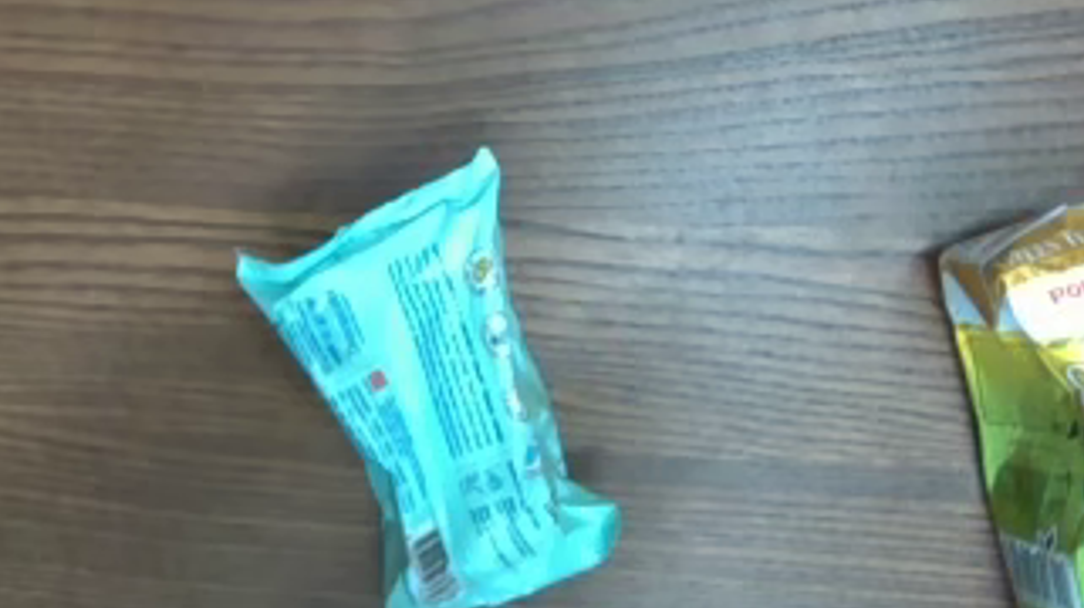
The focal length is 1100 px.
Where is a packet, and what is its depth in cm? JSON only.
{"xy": [386, 309], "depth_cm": 31.5}
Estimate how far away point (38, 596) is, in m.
0.347
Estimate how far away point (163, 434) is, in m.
0.346
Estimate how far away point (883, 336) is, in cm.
34.3
